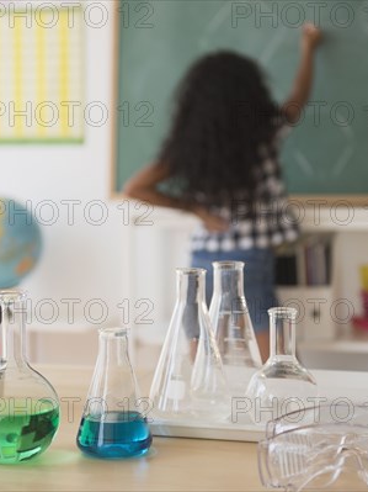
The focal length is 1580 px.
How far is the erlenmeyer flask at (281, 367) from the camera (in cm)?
141.8
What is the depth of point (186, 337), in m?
1.48
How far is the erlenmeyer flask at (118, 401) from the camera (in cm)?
139.7
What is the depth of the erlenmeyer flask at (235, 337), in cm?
151.2
